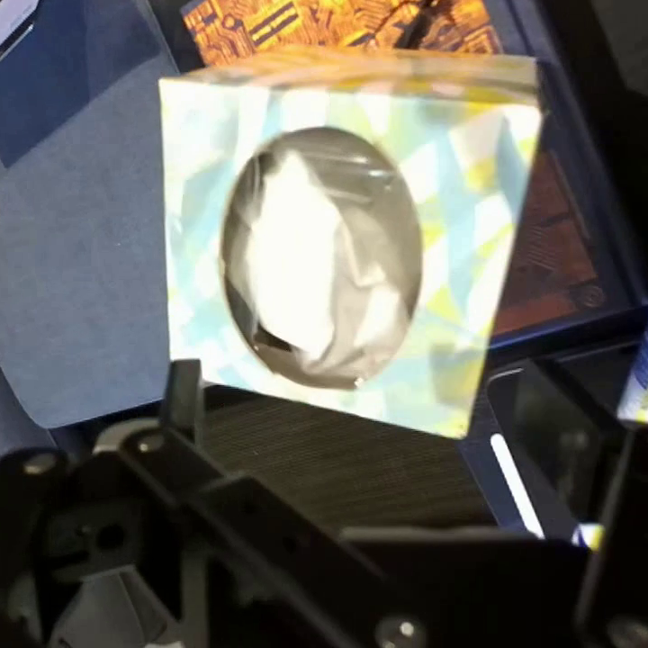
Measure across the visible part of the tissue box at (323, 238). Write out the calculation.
Real size ≈ 10.9 cm
Edges: (166, 231), (510, 248)
Size in the image = √((510 - 166)² + (248 - 231)²) = 344 px
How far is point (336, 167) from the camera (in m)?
0.197
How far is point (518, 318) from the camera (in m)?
0.322
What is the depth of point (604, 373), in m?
0.351
